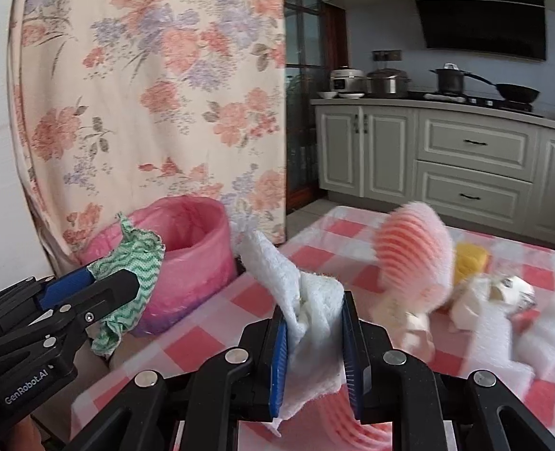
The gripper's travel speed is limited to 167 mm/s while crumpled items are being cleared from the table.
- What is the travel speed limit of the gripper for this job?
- The travel speed limit of the gripper is 167 mm/s.
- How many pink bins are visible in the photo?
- There is one pink bin visible.
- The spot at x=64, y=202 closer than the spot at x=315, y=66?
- yep
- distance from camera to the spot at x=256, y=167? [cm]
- Roughly 78.8cm.
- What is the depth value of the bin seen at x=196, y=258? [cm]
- Around 35.7cm.
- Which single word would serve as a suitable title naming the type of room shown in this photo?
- Kitchen
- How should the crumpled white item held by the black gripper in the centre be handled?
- It should be held with a light grip so that it does not tear.
